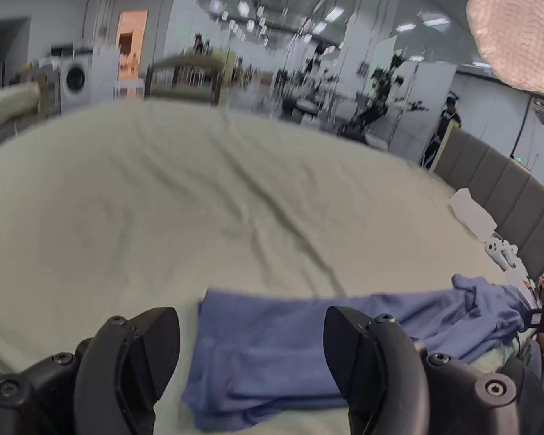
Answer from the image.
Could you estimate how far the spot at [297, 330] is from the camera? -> 213mm
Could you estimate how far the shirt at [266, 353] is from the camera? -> 187mm
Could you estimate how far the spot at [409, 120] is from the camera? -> 2833mm
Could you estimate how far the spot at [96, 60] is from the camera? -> 1511mm
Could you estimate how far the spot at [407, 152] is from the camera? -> 2887mm
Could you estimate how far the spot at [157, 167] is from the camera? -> 391mm
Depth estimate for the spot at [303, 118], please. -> 3422mm
